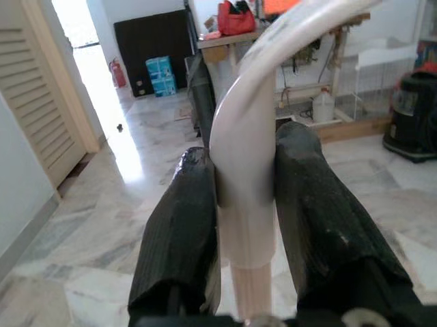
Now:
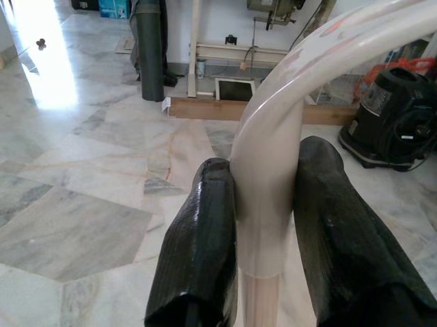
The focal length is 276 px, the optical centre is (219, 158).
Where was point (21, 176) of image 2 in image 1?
[133, 219]
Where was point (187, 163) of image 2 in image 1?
hidden
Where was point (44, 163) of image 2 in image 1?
[145, 207]
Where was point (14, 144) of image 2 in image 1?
[122, 199]
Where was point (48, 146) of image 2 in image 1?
[145, 196]
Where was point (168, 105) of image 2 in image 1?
hidden
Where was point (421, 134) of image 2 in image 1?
out of view
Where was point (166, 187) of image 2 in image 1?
hidden
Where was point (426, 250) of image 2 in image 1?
out of view
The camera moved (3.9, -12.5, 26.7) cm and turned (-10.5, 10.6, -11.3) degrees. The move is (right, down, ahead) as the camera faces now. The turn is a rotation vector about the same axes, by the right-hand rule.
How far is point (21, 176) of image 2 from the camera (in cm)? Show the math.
In image 1: (133, 219)
Lens distortion: small
With the camera's turn undone = (133, 219) rotated by (10.5, -10.6, 11.3) degrees = (69, 146)
Disparity in x = 69 - 21 = 48 px
Pixels from centre = 69 - 219 = -150 px
Depth = (focal length · move right - pixels from centre · move ahead) / disparity = (276 · 3.9 - (-150) · 26.7) / 48 = (1076.4 - (-4005)) / 48 = 5081.4 / 48 = 105.9 cm
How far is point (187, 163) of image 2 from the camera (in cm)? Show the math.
In image 1: hidden, so can't triangulate
Depth by eye ≈ 121.7 cm
